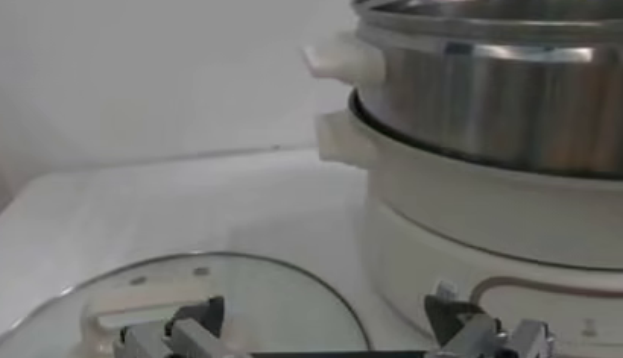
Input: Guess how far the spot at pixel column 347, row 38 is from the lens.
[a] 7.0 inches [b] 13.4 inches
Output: b
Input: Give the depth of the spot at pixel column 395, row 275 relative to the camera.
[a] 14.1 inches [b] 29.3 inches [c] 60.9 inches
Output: a
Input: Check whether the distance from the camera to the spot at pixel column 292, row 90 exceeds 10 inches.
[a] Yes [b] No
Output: a
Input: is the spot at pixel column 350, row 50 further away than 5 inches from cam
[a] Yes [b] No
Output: a
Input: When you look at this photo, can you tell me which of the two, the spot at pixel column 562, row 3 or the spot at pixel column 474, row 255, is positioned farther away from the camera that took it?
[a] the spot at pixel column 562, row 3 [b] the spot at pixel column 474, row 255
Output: a
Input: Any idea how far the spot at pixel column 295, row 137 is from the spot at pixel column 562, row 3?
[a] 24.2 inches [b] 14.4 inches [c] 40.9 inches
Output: b
